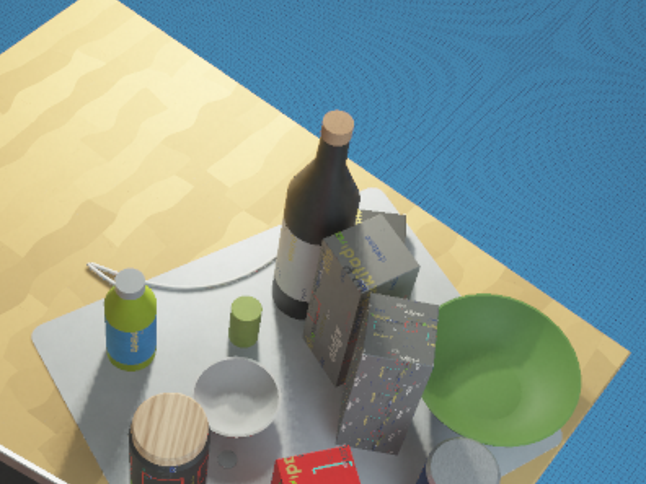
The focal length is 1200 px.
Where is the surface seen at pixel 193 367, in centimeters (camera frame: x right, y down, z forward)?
(-14.2, 13.7, 130.7)

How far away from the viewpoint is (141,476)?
1130 mm

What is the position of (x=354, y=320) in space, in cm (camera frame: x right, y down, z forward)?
(3.2, 7.8, 119.8)

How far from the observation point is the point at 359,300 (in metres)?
1.167

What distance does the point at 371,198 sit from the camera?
1471 millimetres

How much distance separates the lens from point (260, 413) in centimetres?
127.8

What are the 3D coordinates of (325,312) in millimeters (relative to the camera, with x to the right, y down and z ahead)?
(3, 74, 1255)

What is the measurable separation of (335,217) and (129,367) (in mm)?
284

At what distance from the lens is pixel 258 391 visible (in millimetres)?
1291

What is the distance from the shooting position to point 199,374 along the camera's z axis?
4.165 ft

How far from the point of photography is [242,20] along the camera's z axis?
2.875 meters

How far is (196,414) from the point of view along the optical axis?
1.116 meters

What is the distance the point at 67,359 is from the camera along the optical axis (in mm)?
1295

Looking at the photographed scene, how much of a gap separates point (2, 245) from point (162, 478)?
39.9cm
